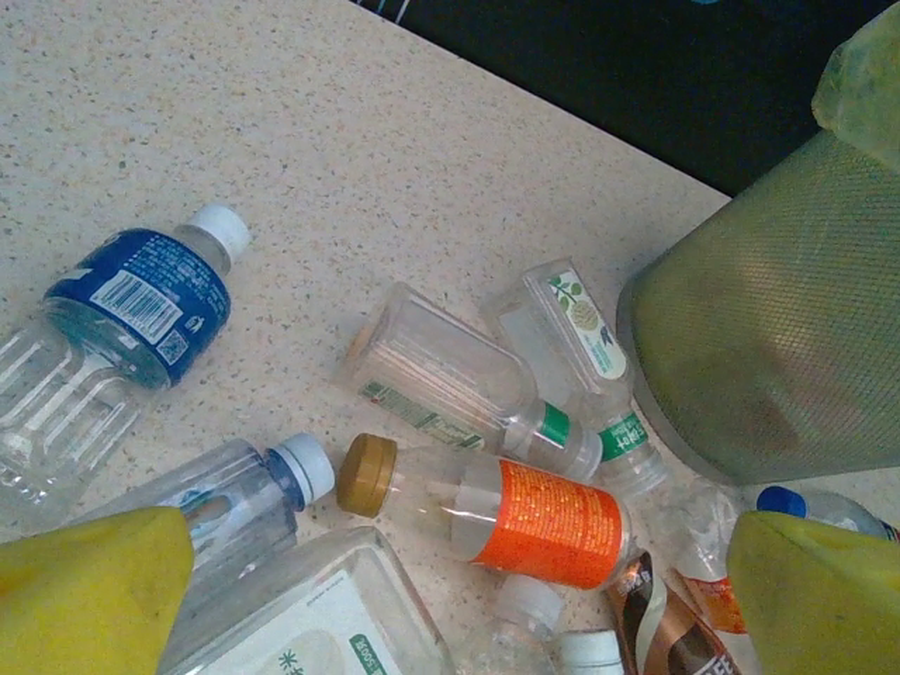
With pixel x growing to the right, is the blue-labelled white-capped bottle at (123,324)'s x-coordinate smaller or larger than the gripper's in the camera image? smaller
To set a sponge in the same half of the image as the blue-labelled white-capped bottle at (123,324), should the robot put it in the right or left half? left
